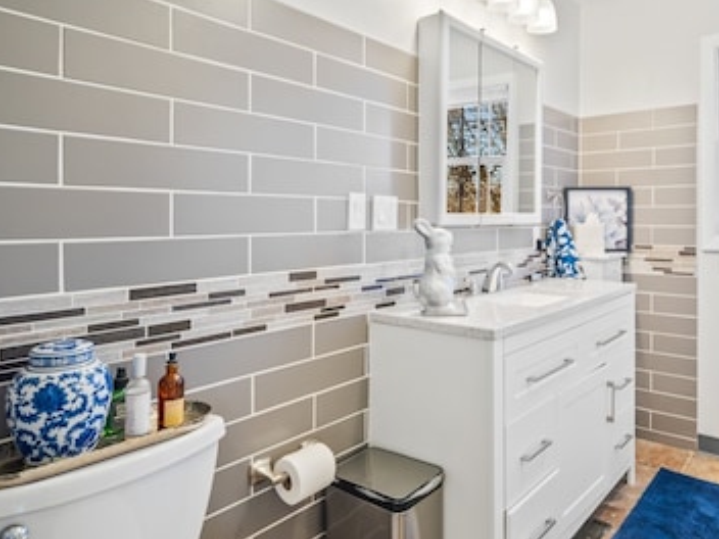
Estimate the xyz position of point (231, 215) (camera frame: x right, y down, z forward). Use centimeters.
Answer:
(-31, -14, 138)

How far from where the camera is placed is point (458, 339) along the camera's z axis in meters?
1.46

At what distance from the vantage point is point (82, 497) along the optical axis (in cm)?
99

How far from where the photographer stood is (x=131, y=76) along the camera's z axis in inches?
46.8

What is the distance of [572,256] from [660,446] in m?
1.13

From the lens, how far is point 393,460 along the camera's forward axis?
1621mm

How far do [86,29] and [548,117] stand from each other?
6.90 feet

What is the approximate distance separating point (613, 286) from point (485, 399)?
1090 millimetres

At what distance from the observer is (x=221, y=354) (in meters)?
1.39

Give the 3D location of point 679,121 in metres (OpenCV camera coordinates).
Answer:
(1.64, -0.76, 2.45)

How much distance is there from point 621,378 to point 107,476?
191cm

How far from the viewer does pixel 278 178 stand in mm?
1465

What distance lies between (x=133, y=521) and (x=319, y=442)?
2.03ft

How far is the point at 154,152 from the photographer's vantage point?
1.24 metres

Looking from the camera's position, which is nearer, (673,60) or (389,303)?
(389,303)

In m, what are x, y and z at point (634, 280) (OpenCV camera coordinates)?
(1.49, 0.06, 2.67)

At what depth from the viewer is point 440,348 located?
1.51 m

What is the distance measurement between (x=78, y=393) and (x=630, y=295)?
2.04 metres

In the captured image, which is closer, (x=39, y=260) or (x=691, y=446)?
(x=39, y=260)

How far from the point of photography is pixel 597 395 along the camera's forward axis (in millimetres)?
1944

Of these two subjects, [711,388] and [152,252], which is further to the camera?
[711,388]

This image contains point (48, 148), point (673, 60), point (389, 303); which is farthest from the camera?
point (673, 60)

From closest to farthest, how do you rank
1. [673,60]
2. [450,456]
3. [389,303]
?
1. [450,456]
2. [389,303]
3. [673,60]
